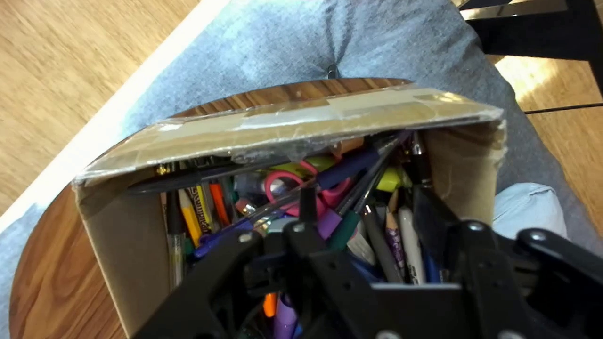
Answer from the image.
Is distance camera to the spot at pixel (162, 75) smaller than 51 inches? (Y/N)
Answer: Y.
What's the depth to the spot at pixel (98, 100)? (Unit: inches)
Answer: 44.1
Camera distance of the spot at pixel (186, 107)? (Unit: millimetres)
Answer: 713
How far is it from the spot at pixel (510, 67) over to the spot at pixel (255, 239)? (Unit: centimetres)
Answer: 141.9
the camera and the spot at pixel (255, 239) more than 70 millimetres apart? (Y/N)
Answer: Y.
